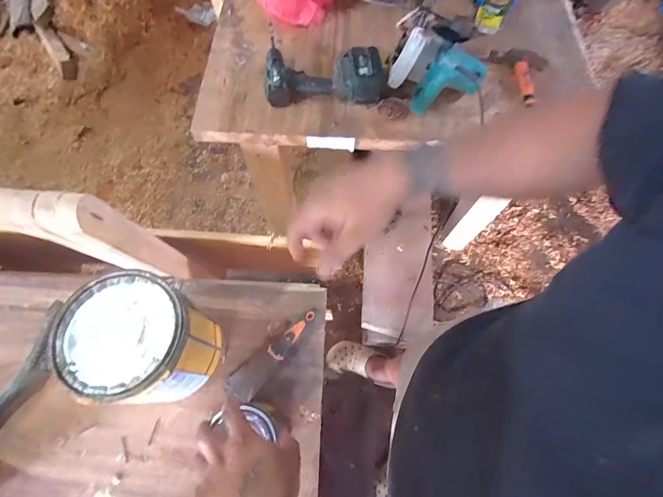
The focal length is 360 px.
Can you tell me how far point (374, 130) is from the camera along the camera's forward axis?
0.838 meters

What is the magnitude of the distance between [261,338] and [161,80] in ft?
6.209

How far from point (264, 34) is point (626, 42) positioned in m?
2.309

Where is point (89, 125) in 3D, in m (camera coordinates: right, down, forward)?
(-1.211, -0.616, 1.835)

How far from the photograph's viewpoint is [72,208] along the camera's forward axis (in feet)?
1.475

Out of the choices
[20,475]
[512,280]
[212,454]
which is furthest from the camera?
[512,280]

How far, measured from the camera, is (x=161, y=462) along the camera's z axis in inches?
22.87

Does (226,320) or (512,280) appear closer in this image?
(226,320)

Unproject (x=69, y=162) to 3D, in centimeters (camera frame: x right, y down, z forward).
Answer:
(-126.8, -41.7, 177.9)

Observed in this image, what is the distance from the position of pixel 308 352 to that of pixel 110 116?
1.860 m

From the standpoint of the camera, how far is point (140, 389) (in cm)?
43.8

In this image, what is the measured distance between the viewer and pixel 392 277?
121.1 cm

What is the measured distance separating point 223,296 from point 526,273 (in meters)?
1.303

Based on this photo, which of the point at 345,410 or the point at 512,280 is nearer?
the point at 345,410

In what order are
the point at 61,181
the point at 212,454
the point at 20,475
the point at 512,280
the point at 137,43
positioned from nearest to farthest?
the point at 212,454 → the point at 20,475 → the point at 512,280 → the point at 61,181 → the point at 137,43

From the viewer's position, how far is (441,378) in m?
0.367

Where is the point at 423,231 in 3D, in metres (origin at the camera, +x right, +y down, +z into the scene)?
(0.326, -0.058, 1.275)

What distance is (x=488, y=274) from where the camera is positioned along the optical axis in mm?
1491

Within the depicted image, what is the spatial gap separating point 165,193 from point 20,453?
4.185 ft

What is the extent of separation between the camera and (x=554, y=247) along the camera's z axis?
5.049 ft

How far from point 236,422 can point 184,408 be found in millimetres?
236

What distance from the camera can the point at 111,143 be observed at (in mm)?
1834

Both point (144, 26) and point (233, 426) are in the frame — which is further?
point (144, 26)
